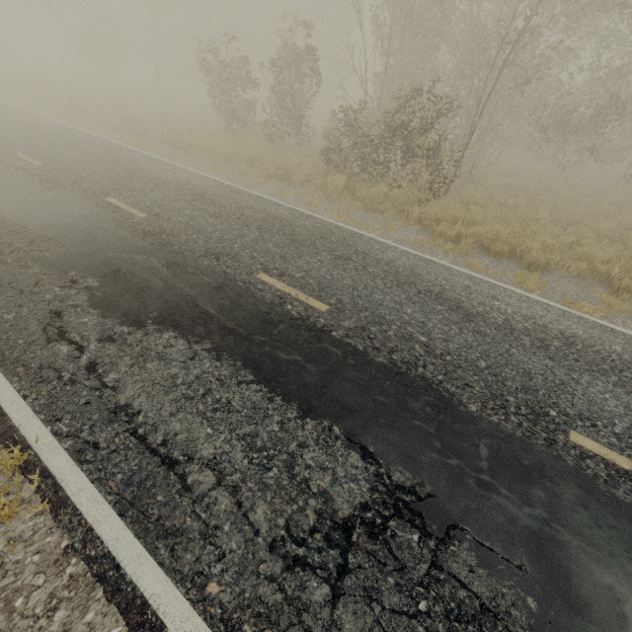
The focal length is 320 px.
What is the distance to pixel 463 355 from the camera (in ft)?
15.2

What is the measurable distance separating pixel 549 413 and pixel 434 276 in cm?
337

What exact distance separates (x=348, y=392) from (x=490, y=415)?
5.69 feet

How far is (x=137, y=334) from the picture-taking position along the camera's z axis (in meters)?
4.27

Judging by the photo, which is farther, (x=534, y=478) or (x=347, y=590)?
(x=534, y=478)

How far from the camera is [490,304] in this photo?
5.96m

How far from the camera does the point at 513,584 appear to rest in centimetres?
254

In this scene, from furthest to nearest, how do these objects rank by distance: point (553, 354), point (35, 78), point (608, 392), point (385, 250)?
point (35, 78) > point (385, 250) > point (553, 354) > point (608, 392)

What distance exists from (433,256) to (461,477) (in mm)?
5841

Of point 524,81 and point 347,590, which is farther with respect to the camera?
point 524,81

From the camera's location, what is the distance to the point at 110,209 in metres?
7.21

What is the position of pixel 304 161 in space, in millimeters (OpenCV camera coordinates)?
(-433, -5892, 12047)

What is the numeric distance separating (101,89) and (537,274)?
1274 inches

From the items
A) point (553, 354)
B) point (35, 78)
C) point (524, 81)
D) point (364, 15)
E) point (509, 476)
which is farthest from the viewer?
point (364, 15)

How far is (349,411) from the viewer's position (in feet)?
12.0

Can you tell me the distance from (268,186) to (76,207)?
5737 millimetres

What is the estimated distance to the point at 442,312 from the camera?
5488mm

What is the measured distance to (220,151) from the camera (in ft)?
40.9

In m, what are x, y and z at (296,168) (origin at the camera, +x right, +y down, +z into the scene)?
(-0.78, -5.99, 12.83)

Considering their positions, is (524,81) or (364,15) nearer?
(524,81)

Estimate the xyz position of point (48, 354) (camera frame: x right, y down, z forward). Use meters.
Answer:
(-3.29, 0.47, 3.90)

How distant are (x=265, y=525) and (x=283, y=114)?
679 inches
